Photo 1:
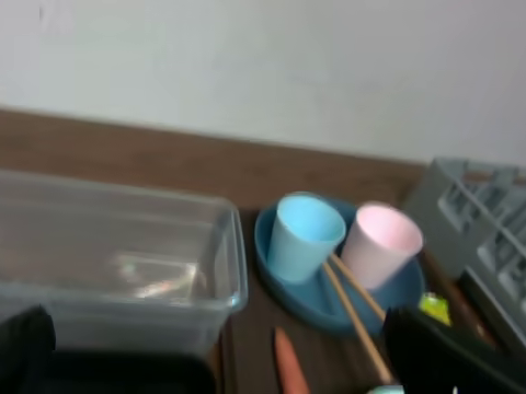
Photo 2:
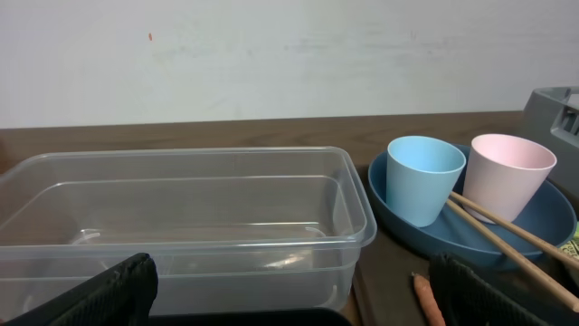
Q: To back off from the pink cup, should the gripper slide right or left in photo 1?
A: left
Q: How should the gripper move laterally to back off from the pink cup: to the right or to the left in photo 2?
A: left
